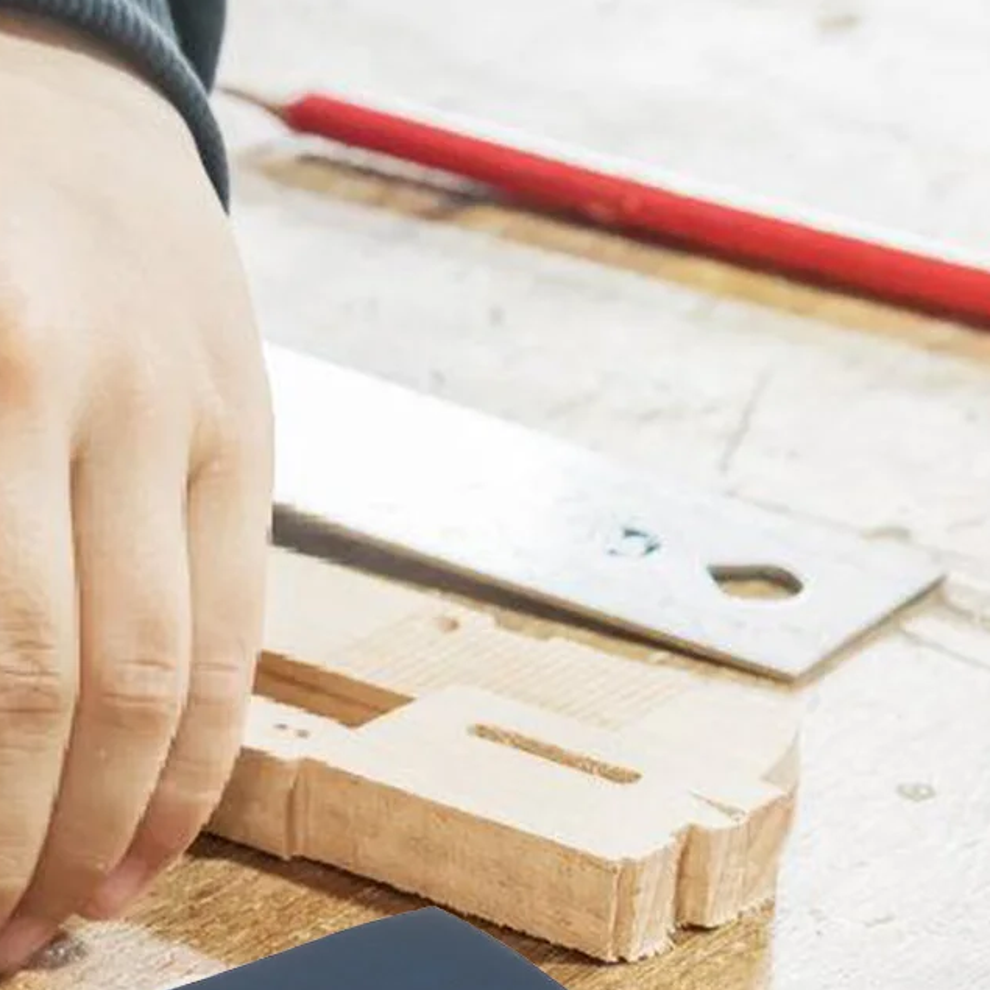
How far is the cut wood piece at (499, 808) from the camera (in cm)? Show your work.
Edges: (246, 728), (770, 896)
True size ≈ 6.8 cm
Size in pixels = √((770 - 246)² + (896 - 728)²) = 550 px
Focal length ≈ 5800 px
Distance from the camera = focal length · true size / size in pixels = 5800 · 6.8 / 550 = 71.7 cm
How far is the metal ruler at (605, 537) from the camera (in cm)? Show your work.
Edges: (268, 380), (932, 593)
True size ≈ 9.6 cm
Size in pixels = √((932 - 268)² + (593 - 380)²) = 697 px
Distance from the camera = focal length · true size / size in pixels = 5800 · 9.6 / 697 = 79.9 cm
